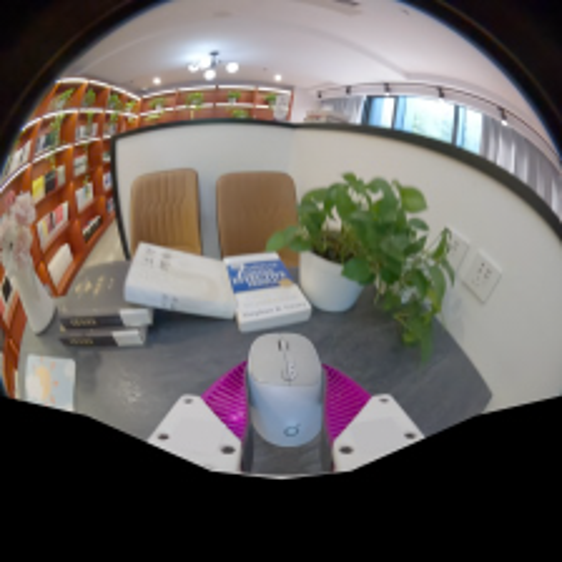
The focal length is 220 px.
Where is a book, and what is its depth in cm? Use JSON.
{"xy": [267, 294], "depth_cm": 43.9}
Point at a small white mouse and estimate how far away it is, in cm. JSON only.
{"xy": [284, 375], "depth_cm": 12.3}
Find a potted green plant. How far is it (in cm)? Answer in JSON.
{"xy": [355, 229], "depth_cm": 29.0}
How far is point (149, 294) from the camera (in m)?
0.318
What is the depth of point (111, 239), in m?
2.275
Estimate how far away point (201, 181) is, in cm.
114.7
